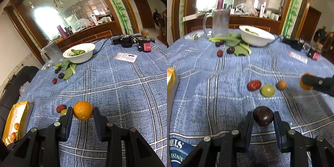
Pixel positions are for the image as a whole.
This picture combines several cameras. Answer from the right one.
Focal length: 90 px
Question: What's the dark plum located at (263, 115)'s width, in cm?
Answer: 2.5 centimeters

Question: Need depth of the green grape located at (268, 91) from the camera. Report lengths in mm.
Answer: 175 millimeters

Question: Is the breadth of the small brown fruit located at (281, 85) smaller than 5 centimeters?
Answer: yes

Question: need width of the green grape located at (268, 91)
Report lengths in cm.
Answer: 2.9 centimeters

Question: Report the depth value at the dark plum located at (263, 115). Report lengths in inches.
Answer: 4.3 inches

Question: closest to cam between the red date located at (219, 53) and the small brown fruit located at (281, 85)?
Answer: the small brown fruit

